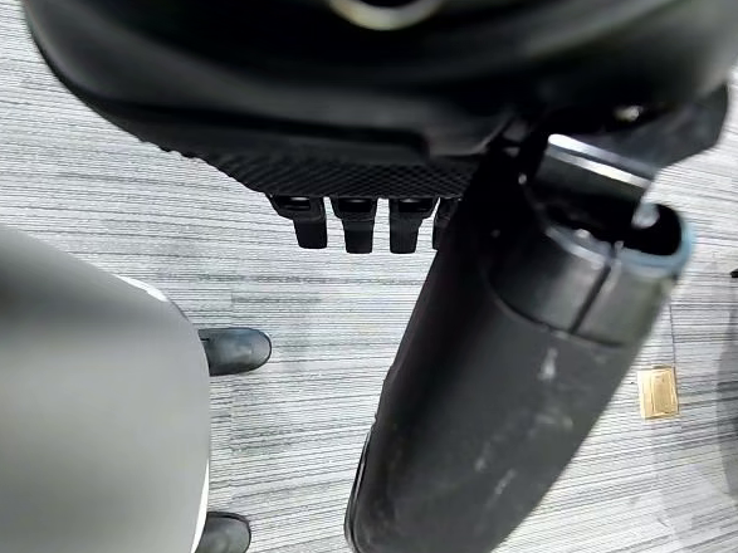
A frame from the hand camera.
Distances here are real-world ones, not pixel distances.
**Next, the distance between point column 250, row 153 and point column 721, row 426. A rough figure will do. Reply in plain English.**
It comes to 48 in.

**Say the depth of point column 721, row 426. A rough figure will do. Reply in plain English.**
Estimated at 33 in.

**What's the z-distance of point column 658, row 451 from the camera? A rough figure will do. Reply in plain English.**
It's about 30 in away.

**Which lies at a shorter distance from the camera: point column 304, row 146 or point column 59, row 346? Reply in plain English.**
The closer one is point column 304, row 146.

